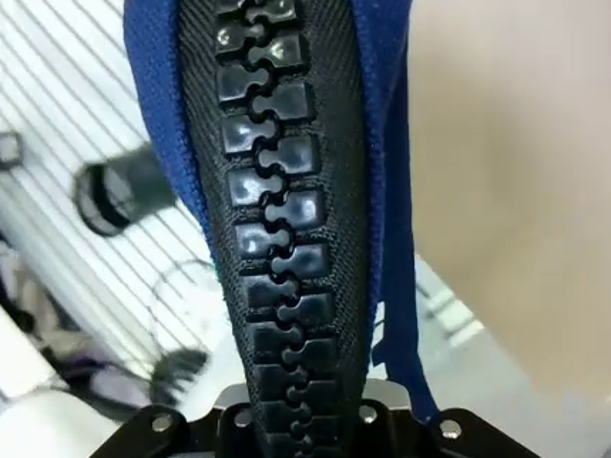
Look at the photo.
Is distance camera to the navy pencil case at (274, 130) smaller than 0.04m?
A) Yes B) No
B) No

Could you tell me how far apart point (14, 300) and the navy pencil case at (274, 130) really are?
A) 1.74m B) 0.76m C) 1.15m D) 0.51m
B) 0.76m

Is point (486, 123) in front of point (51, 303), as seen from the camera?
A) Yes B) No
A) Yes

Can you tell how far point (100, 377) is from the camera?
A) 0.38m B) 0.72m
B) 0.72m

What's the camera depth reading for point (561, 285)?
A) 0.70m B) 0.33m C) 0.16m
B) 0.33m

